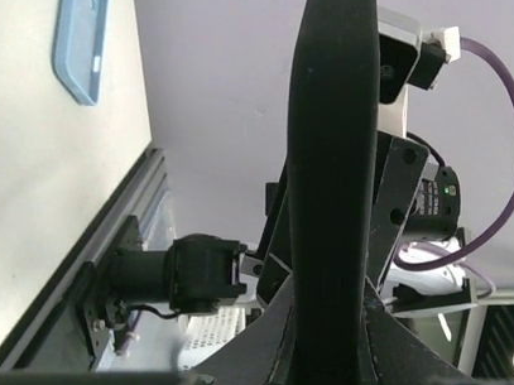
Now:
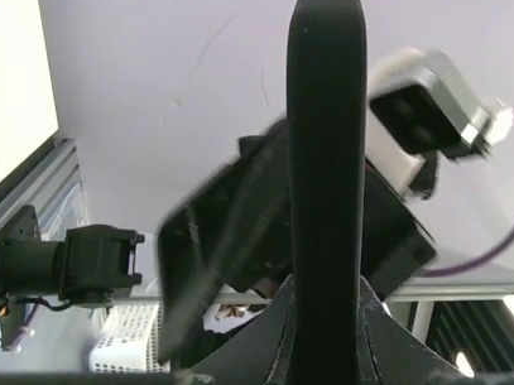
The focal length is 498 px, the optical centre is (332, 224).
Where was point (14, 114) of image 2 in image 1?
[120, 128]
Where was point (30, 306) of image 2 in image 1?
[135, 312]
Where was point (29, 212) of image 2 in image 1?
[133, 222]
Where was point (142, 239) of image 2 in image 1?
[244, 249]
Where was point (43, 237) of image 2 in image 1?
[144, 246]
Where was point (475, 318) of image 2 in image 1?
out of view
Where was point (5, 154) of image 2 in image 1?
[114, 167]
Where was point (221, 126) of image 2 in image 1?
hidden
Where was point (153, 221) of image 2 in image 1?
[235, 227]
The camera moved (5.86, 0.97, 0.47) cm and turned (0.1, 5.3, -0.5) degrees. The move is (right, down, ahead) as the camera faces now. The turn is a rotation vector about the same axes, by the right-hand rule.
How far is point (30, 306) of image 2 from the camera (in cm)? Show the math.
In image 1: (135, 312)
Lens distortion: small
With the camera's turn undone = (135, 312) rotated by (-0.1, -5.3, 0.5) degrees = (79, 315)
Parallax in x = 79 - 30 = 49 px
Pixels from centre = 79 - 332 = -253 px
Depth = (focal length * move right - pixels from centre * move ahead) / parallax = (498 * 5.86 - (-253) * 0.47) / 49 = (2918.28 - (-118.91)) / 49 = 3037.19 / 49 = 62.0 cm
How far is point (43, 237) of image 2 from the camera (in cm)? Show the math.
In image 1: (144, 246)
Lens distortion: small
With the camera's turn undone = (144, 246) rotated by (-0.1, -5.3, 0.5) degrees = (89, 246)
Parallax in x = 89 - 43 = 46 px
Pixels from centre = 89 - 332 = -243 px
Depth = (focal length * move right - pixels from centre * move ahead) / parallax = (498 * 5.86 - (-243) * 0.47) / 46 = (2918.28 - (-114.21)) / 46 = 3032.49 / 46 = 65.9 cm
